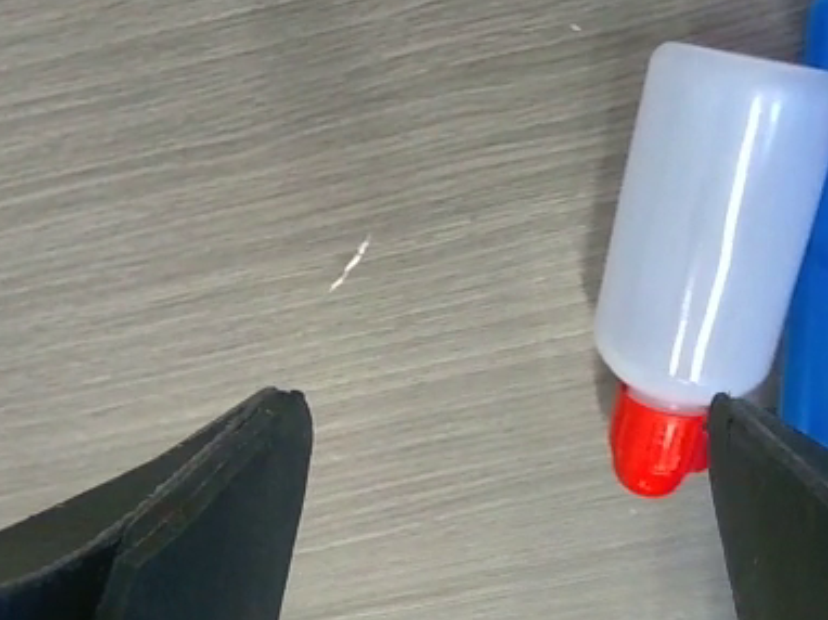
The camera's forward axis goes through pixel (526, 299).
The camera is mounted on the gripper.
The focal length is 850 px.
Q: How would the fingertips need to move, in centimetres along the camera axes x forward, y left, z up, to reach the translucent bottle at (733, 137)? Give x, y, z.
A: (8.9, -6.1, 6.3)
